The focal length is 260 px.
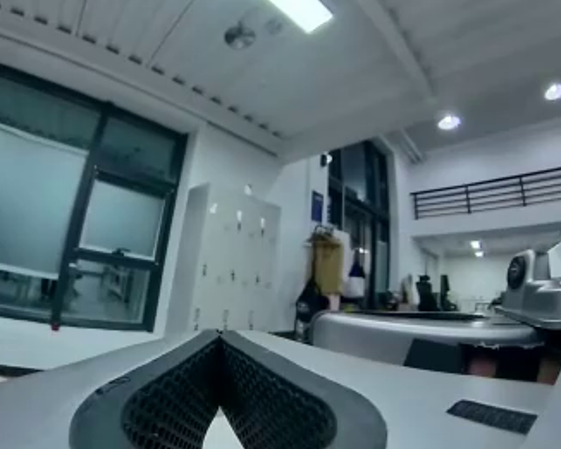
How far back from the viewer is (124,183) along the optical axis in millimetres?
2218

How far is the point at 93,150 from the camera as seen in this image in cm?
197.4

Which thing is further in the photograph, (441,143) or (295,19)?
(441,143)

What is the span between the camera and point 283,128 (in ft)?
10.186

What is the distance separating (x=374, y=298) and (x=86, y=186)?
231.05 inches

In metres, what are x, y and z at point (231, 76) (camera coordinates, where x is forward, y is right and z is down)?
(2.214, -0.413, -1.407)

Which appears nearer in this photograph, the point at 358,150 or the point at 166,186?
the point at 166,186

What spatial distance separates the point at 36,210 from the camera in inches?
62.52

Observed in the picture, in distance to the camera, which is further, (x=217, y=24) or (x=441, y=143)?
(x=441, y=143)

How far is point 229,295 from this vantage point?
218.4 cm

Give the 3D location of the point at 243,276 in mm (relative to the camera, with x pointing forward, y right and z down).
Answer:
(2310, -320, 466)

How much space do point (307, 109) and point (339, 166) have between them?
2.584 meters

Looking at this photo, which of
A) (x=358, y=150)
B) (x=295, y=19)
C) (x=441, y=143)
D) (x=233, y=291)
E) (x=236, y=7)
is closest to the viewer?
(x=295, y=19)

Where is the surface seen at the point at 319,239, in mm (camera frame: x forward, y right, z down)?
(3288, 478, 191)

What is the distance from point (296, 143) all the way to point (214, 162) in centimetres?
112.8

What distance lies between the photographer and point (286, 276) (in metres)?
3.296

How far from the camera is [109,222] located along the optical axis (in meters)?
2.091

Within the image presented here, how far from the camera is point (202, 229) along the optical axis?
205.1 cm

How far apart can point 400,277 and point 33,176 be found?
23.379 ft

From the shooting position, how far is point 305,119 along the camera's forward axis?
2896 millimetres

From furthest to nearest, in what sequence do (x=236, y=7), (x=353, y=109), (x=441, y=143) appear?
1. (x=441, y=143)
2. (x=353, y=109)
3. (x=236, y=7)

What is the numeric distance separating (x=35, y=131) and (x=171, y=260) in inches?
71.40

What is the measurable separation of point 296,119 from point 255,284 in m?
1.889
